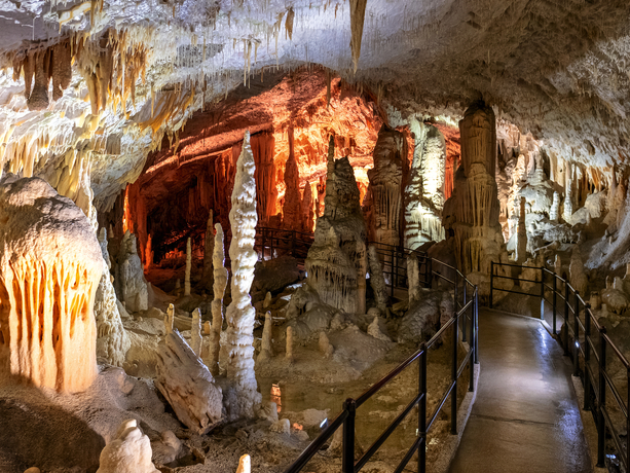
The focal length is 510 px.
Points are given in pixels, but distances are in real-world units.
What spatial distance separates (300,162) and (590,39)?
14.4m

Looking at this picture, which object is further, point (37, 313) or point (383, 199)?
point (383, 199)

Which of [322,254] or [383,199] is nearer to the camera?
[322,254]

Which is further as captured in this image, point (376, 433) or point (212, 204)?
point (212, 204)

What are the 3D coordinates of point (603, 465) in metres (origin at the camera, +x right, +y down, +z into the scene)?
(2.02, 1.60, 3.49)

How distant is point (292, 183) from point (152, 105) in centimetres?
1098

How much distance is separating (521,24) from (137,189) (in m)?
15.7

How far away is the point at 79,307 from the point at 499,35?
8.83 m

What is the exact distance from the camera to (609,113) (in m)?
11.0

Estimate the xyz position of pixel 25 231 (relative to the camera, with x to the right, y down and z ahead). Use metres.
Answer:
(-2.50, -0.04, 4.44)

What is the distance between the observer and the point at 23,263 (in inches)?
174

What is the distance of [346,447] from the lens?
2.11m

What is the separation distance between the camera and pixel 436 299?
10.7 m

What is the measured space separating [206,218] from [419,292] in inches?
675

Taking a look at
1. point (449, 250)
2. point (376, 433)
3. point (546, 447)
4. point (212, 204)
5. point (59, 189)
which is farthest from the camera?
point (212, 204)

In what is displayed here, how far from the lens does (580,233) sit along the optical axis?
46.3ft

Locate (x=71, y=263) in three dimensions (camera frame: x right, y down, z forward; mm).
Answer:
(-2166, 242, 4564)

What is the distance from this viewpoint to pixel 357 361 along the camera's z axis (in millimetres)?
9203

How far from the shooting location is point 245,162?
6884 millimetres

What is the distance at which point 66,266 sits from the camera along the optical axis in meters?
4.54

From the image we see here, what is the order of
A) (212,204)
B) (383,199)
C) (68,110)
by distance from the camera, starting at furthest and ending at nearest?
(212,204), (383,199), (68,110)

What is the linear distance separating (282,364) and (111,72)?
18.0 ft

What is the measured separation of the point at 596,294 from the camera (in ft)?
32.0
